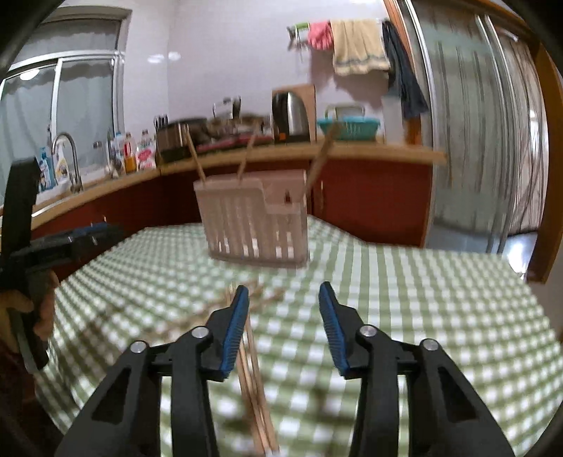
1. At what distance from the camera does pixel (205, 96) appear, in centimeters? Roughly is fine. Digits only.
122
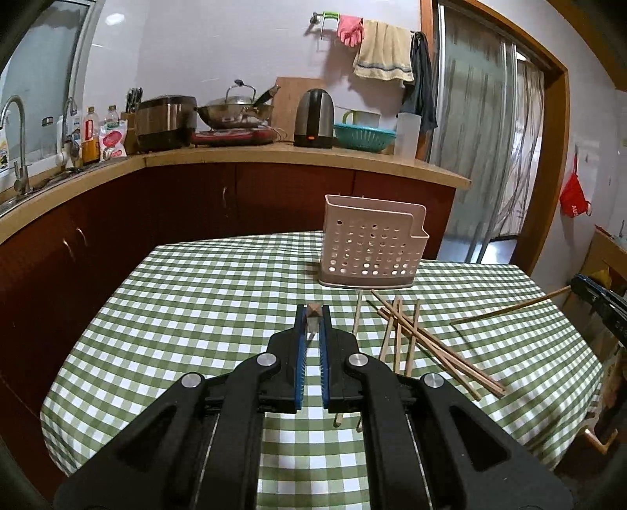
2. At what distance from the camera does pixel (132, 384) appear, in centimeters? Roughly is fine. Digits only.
20
